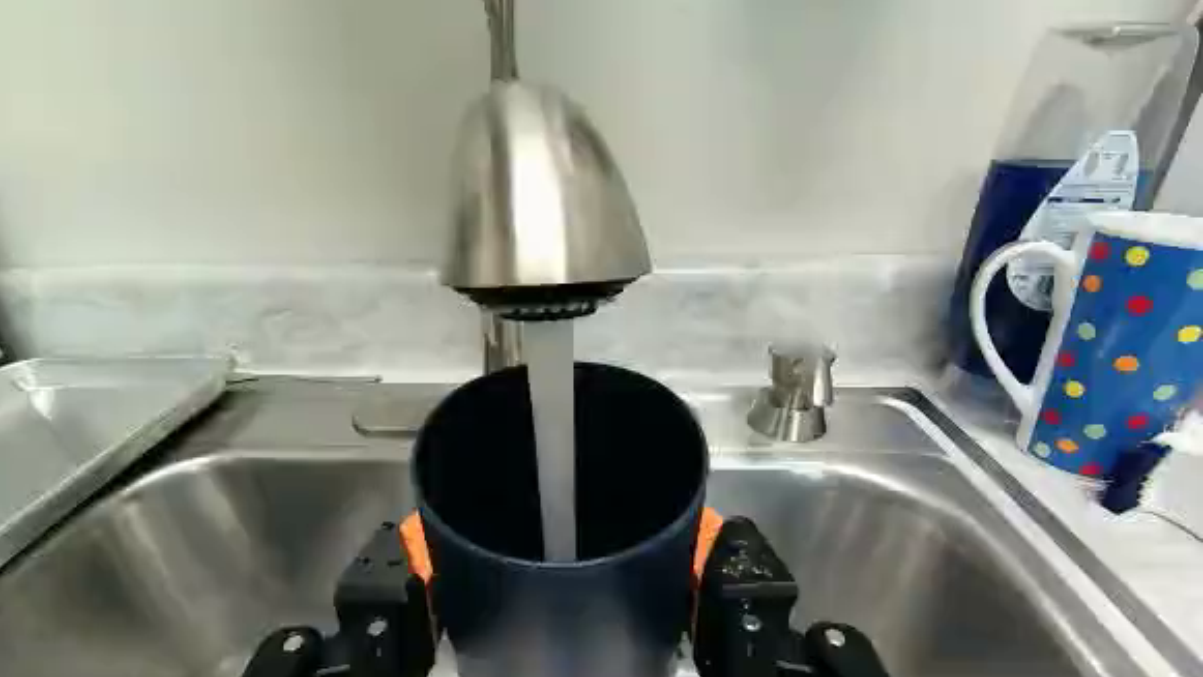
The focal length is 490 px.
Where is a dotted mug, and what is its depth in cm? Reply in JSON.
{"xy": [1123, 350], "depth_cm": 25.7}
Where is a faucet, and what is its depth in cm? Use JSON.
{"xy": [547, 241], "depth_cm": 10.9}
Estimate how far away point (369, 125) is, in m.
0.378
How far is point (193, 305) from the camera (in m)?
0.439
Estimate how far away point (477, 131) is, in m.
0.129
